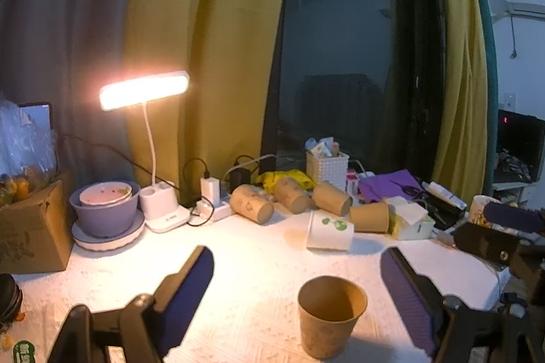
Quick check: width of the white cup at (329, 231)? 8.2 centimeters.
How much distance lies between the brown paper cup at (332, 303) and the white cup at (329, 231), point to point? 17.7 centimeters.
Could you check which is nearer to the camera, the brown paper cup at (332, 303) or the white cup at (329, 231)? The brown paper cup.
